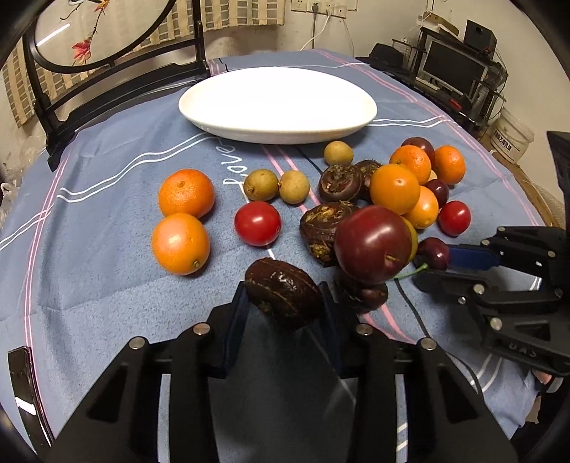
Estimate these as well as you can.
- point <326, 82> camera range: 0.29 metres.
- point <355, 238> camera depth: 0.09 metres.
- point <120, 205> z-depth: 0.16 metres.
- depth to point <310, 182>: 0.18 metres.
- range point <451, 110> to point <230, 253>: 1.09 metres.
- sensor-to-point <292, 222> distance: 0.16 metres.
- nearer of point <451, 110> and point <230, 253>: Point <230, 253>.
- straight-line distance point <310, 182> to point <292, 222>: 0.05 metres.
